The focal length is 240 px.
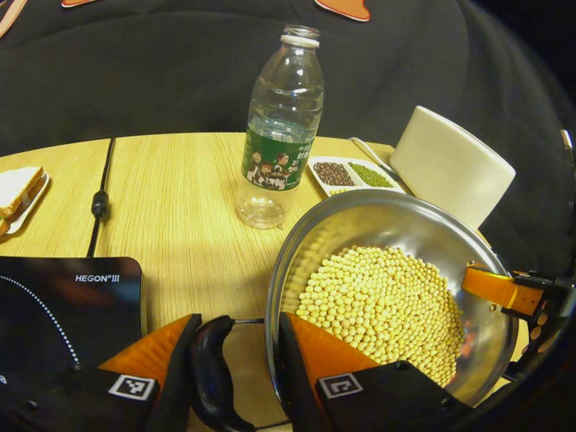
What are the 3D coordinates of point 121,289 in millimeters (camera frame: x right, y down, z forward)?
(-99, 53, 113)

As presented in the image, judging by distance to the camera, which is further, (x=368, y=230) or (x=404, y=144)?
(x=404, y=144)

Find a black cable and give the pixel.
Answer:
(100,203)

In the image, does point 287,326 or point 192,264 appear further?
point 192,264

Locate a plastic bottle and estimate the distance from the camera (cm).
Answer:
(280, 136), 16.2 cm

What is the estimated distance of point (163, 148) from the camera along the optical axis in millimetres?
324

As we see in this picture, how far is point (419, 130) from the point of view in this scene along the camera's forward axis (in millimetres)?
333

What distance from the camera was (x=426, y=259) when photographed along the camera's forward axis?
217 mm

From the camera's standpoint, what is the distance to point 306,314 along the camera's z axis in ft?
0.513

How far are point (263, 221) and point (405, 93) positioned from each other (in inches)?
25.50

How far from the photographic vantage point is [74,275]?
10.5 centimetres

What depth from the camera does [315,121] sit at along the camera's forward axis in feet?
0.533

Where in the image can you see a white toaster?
[450, 165]

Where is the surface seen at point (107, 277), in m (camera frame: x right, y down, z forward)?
(-0.112, 0.047, 0.115)

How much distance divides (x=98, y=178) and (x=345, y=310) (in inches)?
12.98

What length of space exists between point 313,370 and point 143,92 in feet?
1.656

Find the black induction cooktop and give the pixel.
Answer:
(33,307)

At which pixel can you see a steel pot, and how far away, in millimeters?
[377,217], 199 millimeters

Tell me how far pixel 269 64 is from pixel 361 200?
0.436ft

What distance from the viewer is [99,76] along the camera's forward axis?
0.259 metres

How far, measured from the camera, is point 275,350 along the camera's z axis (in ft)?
0.323

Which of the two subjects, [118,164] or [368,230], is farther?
[118,164]
